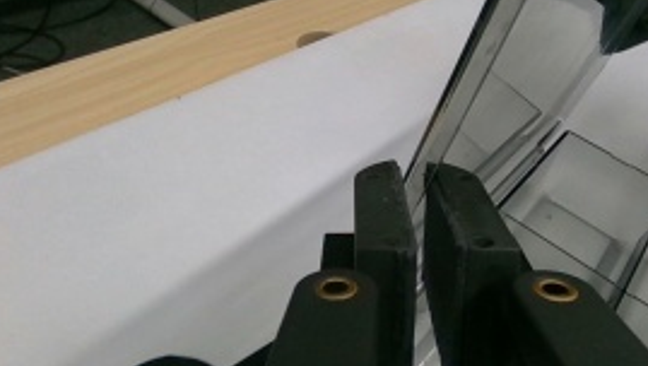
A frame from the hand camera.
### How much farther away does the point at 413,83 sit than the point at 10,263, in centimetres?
Around 13.9 centimetres

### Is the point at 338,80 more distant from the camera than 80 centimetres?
No

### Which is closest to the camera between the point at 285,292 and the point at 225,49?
The point at 285,292

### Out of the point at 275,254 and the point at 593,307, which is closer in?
The point at 593,307

